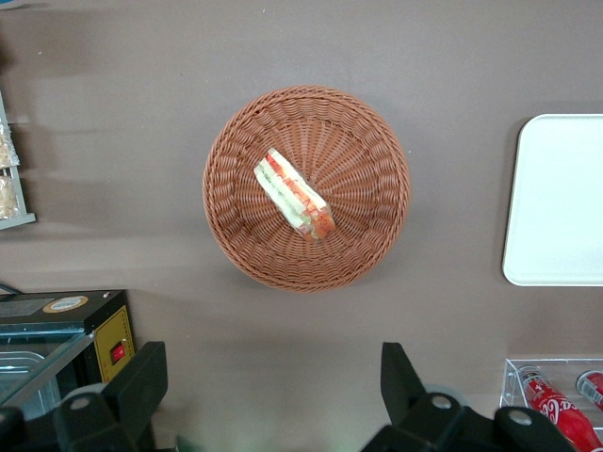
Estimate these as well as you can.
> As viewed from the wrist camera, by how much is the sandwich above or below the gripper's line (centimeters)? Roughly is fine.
5 up
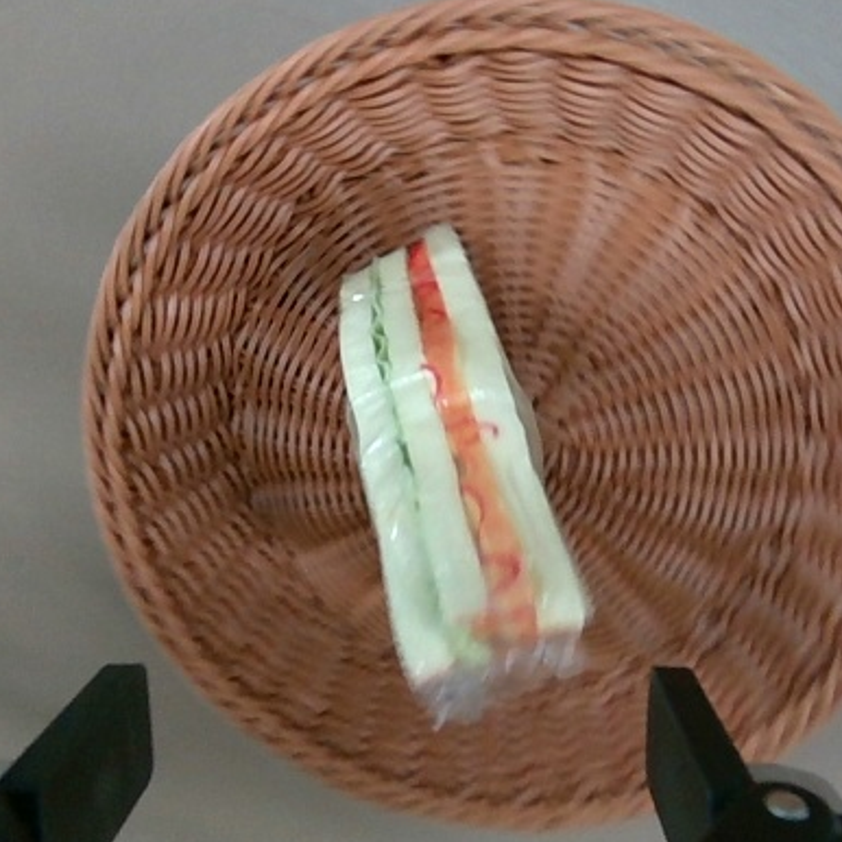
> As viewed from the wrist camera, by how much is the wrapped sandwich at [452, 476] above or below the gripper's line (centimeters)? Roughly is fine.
2 up
